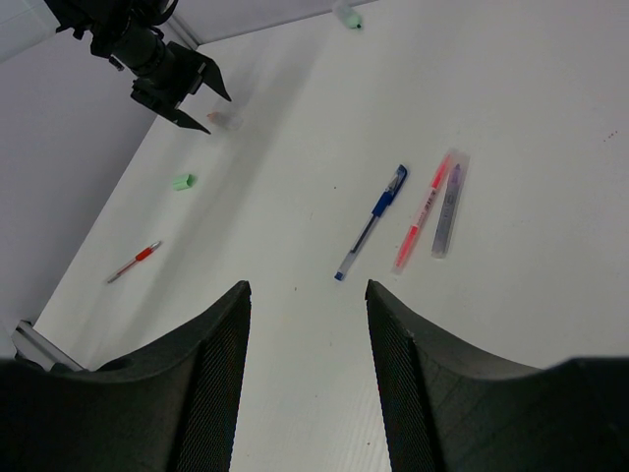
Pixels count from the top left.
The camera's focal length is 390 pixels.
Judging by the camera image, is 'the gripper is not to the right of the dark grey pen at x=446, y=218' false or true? True
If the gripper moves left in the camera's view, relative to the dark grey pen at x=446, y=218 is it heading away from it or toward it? Away from it
